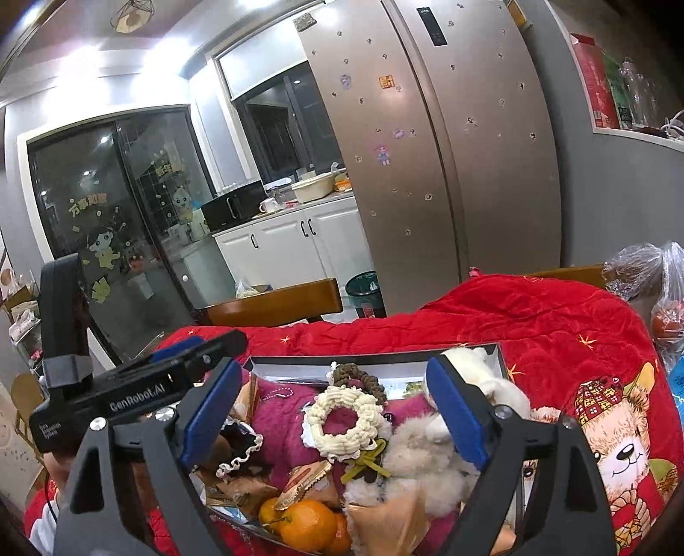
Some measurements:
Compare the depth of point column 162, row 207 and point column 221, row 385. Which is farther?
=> point column 162, row 207
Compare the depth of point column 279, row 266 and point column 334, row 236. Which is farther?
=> point column 279, row 266
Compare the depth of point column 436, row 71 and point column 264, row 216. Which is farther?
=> point column 264, row 216
